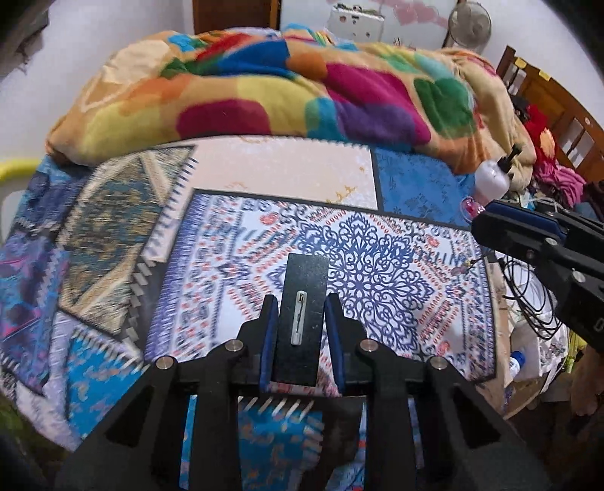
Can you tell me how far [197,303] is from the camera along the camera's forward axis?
0.17 m

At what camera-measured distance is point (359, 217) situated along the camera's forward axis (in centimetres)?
22.1

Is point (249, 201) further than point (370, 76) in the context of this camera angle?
No

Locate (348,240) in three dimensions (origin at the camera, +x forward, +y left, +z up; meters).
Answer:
(0.208, -0.042, 0.003)

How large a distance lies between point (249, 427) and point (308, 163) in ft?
0.85

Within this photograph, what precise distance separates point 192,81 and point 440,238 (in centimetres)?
41.9

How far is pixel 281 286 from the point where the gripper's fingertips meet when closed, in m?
0.05

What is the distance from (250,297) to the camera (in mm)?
176

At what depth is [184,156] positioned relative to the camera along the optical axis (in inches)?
9.80

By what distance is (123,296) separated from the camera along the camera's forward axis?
16.2 cm

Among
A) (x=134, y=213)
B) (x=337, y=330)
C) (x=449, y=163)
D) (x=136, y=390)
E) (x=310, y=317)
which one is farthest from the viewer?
(x=449, y=163)

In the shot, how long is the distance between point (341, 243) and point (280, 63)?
0.33 metres

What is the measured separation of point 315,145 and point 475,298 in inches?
10.02

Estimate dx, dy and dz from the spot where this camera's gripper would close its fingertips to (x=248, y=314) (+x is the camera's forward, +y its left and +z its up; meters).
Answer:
(0.039, 0.041, -0.019)

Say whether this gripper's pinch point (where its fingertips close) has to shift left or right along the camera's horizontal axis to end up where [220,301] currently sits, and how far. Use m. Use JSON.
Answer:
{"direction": "left", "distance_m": 0.065}

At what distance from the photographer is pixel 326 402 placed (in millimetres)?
141

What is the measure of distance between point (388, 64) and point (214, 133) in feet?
1.06

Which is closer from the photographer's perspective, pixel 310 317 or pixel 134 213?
pixel 310 317

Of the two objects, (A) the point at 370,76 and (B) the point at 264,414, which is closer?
(B) the point at 264,414

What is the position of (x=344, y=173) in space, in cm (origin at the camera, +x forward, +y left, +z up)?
(24.8, -4.7, 7.9)

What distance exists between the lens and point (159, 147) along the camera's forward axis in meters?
0.26

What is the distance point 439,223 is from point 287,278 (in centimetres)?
19.6

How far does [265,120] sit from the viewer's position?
297mm

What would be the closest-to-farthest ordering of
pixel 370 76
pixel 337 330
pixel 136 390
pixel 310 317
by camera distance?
1. pixel 136 390
2. pixel 337 330
3. pixel 310 317
4. pixel 370 76

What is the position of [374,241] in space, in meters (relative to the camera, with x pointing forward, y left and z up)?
(0.210, -0.067, 0.002)

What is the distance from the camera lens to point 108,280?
0.17m

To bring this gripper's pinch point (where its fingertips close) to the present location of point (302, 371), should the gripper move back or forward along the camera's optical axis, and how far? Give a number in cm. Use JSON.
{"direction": "back", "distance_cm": 2.7}
